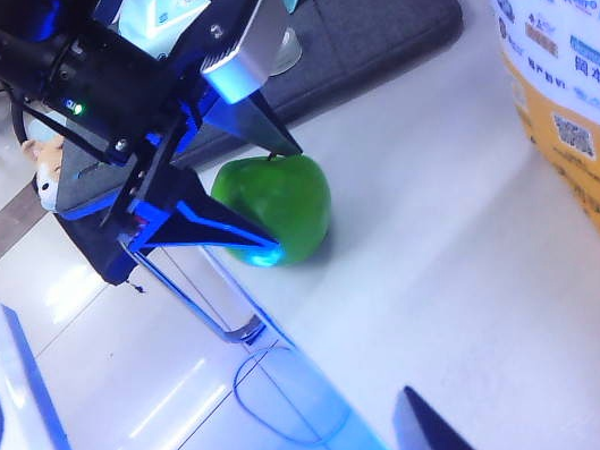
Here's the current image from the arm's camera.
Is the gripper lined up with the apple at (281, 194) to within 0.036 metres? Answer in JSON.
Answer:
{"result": false}
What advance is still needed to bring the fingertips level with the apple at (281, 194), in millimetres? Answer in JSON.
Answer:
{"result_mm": 211}
